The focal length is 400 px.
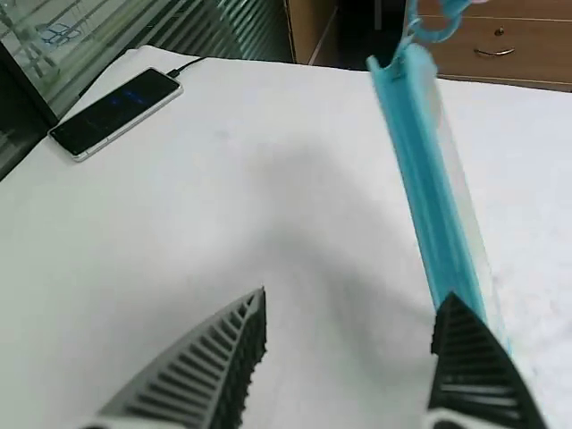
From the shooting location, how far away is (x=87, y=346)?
347mm

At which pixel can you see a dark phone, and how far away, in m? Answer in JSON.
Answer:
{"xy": [116, 111], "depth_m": 0.538}

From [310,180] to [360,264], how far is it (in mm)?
114

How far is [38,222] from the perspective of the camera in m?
0.44

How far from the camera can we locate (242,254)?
384mm

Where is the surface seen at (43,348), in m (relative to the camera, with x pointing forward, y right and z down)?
(0.351, -0.210, 0.115)

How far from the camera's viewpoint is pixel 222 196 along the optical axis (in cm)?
43.3

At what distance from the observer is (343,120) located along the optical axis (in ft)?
1.58

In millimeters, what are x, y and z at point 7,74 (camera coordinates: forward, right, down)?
(490, -339, -172)

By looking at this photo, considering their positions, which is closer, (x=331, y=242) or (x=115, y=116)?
(x=331, y=242)

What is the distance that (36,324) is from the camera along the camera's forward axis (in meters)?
0.36

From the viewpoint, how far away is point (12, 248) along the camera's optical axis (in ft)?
1.39

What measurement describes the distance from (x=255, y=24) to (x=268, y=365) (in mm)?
941

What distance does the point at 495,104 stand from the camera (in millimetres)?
465

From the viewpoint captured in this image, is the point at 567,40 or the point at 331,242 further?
the point at 567,40

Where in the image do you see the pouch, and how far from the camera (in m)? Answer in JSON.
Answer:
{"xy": [429, 179], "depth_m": 0.213}

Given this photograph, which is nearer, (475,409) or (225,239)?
(475,409)

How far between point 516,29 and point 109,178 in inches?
44.58

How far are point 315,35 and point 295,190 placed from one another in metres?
1.08
